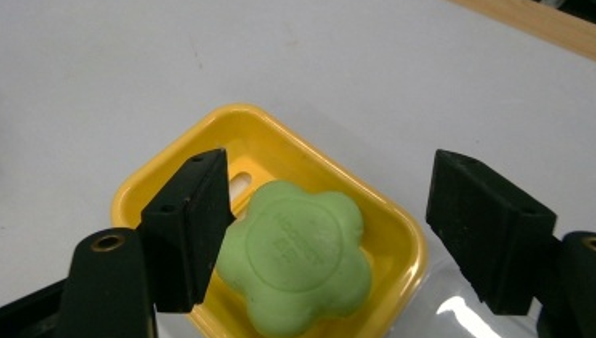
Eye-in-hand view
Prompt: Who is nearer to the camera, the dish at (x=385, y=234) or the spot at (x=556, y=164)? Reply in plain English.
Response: The dish at (x=385, y=234) is the nearer one.

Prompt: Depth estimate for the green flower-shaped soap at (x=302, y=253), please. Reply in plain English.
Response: Around 13.6 centimetres.

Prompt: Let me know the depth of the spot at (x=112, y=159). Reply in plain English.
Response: Roughly 21.4 centimetres from the viewpoint.

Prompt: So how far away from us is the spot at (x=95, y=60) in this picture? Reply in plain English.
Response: Roughly 25.9 centimetres from the viewpoint.

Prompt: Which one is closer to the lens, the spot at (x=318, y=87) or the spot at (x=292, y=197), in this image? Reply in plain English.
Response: Pretty sure it's the spot at (x=292, y=197).

